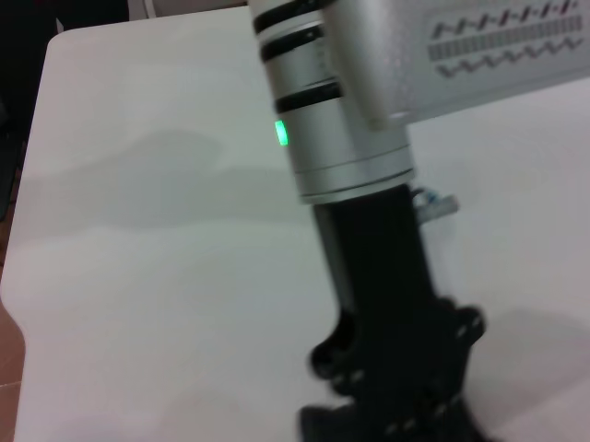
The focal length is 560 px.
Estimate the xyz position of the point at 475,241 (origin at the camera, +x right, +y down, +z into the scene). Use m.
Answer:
(0.127, 0.014, 0.409)

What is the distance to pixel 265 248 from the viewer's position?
1.352 feet

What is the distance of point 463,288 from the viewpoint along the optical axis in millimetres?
382

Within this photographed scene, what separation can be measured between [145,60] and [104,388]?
14.70 inches

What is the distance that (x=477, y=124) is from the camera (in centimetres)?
50.1

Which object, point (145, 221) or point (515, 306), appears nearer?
point (515, 306)

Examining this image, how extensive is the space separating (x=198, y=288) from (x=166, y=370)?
6.3cm

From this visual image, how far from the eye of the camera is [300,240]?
41.6 cm

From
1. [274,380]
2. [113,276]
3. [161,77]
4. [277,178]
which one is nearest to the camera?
[274,380]

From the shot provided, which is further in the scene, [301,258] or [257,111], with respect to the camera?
[257,111]

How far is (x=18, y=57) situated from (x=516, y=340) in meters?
1.315

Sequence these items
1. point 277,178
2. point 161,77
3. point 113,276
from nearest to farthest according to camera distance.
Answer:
1. point 113,276
2. point 277,178
3. point 161,77

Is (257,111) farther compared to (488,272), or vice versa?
(257,111)

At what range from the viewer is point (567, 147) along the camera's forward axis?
0.476 metres

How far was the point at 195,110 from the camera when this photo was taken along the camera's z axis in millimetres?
530

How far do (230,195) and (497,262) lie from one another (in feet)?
0.686

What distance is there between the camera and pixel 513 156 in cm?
47.1

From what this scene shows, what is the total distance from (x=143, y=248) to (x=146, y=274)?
2.6 centimetres

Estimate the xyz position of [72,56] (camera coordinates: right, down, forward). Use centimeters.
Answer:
(-24.4, -17.8, 60.2)

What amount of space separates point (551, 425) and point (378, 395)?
0.123 m

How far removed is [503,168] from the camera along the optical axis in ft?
1.512

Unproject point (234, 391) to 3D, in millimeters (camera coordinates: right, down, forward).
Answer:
(-40, 102, 337)

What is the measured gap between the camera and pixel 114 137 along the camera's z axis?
0.507 meters
